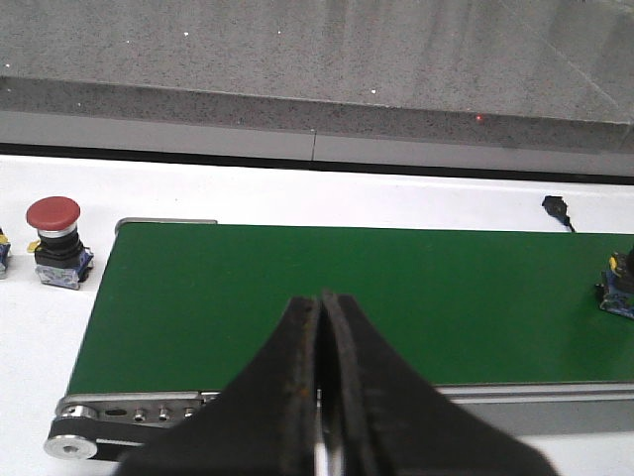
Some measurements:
Input: Figure out whether the spot at 543,143 or the spot at 458,274 is nearer the camera. Reply in plain English.
Output: The nearer one is the spot at 458,274.
Input: Depth reading at the spot at 545,298? (Unit: cm) Reply in plain English.
Output: 38 centimetres.
Input: Tell me the distance from the viewpoint to the spot at 512,316. (Unit: cm) Reply in plain English.
Output: It's about 37 centimetres away.
Input: Depth ordering question: the spot at 168,44 in front of the spot at 166,310 relative to the camera? Answer yes or no.
Output: No.
Input: Range to the spot at 542,167? (Unit: cm) Reply in plain English.
Output: Its depth is about 64 centimetres.
Input: distance from the spot at 458,274 to the spot at 542,167? (Unit: cm) Reply in plain English.
Output: Best guess: 32 centimetres.
